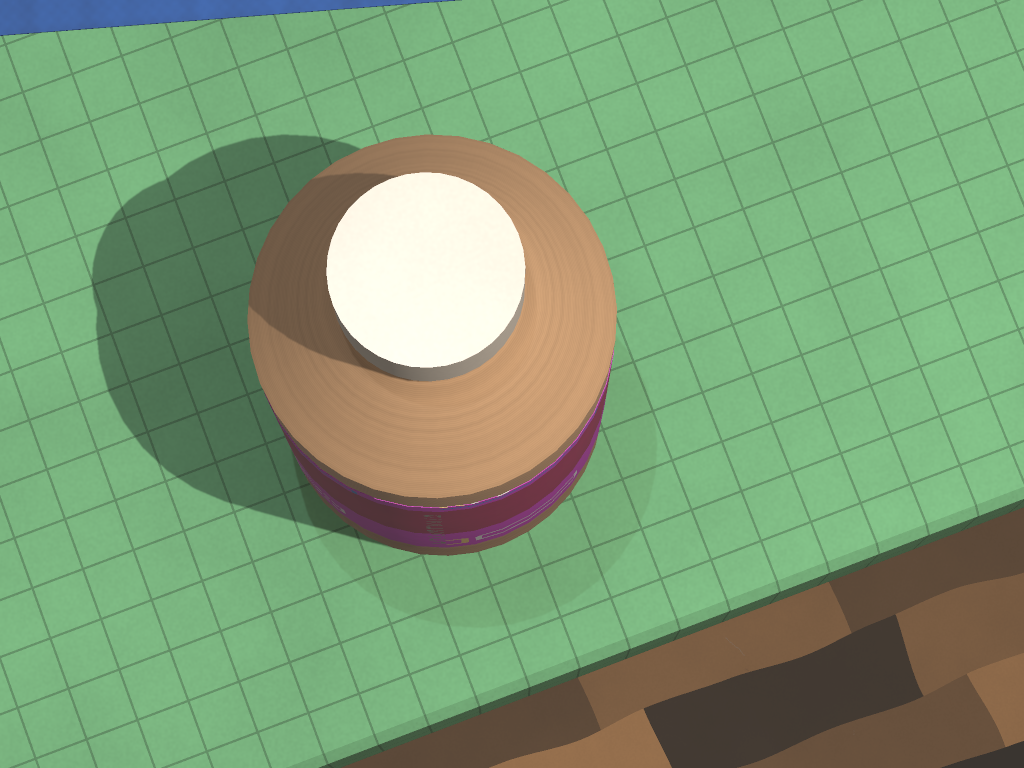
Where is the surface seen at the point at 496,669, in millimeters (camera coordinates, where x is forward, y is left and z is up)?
(618, 3, -53)

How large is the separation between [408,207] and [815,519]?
149 mm

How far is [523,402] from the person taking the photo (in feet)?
1.725

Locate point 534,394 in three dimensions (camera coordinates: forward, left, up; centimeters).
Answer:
(52.6, -0.4, -0.2)

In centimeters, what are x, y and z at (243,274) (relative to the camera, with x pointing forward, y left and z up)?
(63.0, 5.1, 2.1)

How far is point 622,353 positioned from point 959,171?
7.3cm

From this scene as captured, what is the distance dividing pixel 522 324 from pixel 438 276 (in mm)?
22

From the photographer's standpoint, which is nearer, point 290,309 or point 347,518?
point 290,309

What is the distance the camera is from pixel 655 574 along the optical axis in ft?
2.037

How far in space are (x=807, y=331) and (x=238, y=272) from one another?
108 millimetres

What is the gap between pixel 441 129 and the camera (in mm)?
634

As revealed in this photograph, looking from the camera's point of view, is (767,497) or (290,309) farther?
(767,497)

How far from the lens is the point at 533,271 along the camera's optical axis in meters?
0.521

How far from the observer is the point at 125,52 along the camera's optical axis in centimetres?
63.7

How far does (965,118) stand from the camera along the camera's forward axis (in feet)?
2.082

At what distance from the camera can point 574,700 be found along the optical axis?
1299 millimetres

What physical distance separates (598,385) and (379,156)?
5.1cm

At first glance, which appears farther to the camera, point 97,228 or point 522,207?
point 97,228

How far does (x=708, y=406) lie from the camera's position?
62.6 cm

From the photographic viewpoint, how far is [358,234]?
1.650 feet

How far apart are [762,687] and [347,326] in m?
0.819
